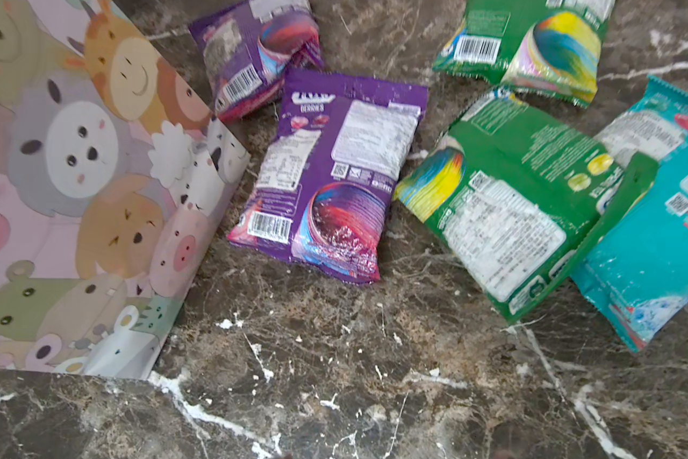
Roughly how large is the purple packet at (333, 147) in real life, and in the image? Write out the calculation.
Real size ~ 16.1 cm
Edges: (303, 261), (353, 77)
Size in the image = sqrt((353 - 303)**2 + (261 - 77)**2) = 191 px
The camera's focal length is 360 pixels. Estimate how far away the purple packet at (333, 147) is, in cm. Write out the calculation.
Distance from the camera = focal length * real size / size in the image = 360 * 16.1 / 191 = 30.3 cm
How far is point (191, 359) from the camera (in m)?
0.301
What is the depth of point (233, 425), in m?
0.279
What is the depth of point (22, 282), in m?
0.201
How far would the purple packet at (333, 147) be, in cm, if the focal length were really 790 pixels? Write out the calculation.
Distance from the camera = focal length * real size / size in the image = 790 * 16.1 / 191 = 66.6 cm
